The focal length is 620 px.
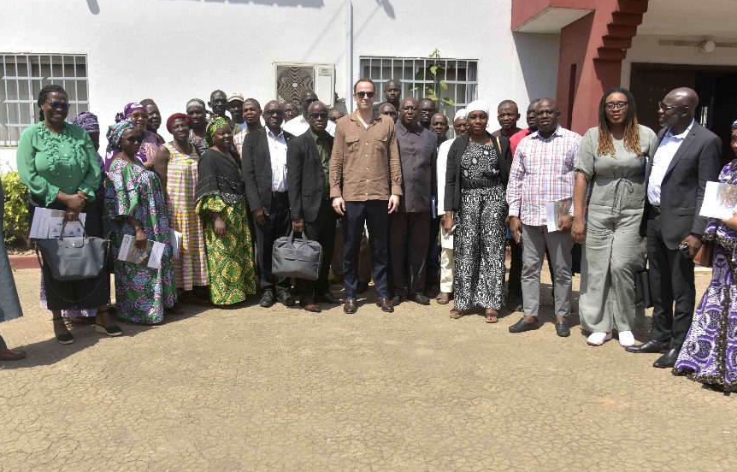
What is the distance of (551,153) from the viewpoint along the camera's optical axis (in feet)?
15.9

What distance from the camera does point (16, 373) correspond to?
13.2 ft

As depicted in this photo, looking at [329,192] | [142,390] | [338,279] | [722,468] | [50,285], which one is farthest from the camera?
[338,279]

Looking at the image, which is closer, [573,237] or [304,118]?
[573,237]

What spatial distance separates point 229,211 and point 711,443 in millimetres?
3878

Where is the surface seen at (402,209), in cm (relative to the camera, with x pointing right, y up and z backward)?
(30, 23, -549)

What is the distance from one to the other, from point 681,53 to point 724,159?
2.15 meters

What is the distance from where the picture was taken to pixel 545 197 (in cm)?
486

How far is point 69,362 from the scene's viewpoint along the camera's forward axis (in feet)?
13.8

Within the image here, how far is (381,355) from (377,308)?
124cm

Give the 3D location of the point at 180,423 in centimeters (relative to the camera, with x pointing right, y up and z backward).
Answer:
(-102, -102, -334)

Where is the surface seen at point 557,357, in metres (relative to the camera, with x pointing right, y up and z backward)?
(1.35, -0.87, -4.44)

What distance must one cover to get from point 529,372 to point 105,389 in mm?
2707

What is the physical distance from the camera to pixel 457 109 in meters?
8.39

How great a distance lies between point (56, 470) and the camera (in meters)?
2.87

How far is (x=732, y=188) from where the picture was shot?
12.1 ft

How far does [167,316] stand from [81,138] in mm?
1669

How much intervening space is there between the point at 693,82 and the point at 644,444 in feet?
24.5

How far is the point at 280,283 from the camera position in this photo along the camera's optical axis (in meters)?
5.65

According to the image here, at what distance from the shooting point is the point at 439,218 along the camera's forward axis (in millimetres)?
5852

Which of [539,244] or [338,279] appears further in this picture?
[338,279]

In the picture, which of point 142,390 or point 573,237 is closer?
point 142,390

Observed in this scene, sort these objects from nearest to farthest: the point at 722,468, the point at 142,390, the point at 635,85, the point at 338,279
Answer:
the point at 722,468 < the point at 142,390 < the point at 338,279 < the point at 635,85
